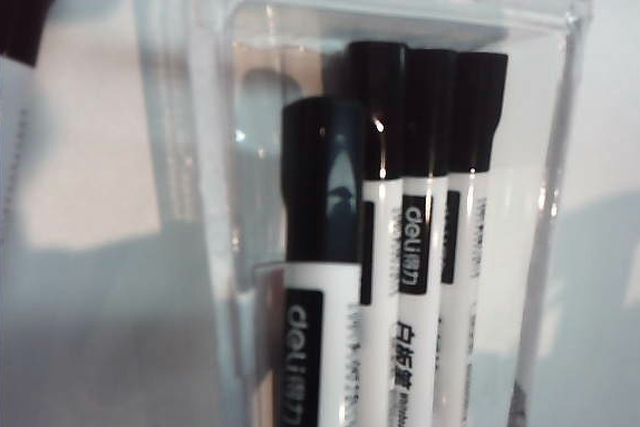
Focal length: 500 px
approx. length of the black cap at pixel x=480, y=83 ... 29 millimeters
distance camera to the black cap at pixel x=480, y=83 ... 132 millimeters
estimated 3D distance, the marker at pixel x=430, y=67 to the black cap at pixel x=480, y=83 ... 17 millimeters
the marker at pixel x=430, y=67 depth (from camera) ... 122 millimeters
